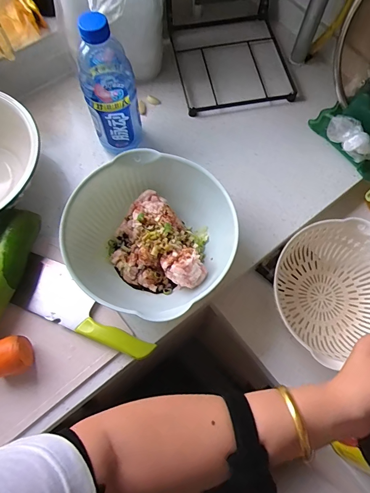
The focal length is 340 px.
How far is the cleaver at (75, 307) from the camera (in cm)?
53.5
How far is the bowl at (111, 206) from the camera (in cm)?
53.4
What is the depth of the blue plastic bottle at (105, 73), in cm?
54.6
